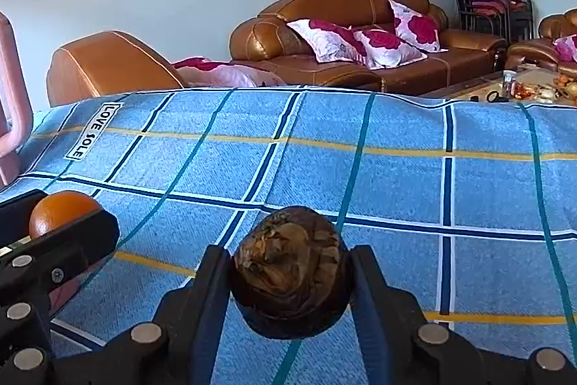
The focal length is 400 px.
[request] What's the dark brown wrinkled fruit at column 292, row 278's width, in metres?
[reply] 0.035 m
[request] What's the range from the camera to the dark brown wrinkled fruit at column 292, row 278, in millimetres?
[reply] 104 mm
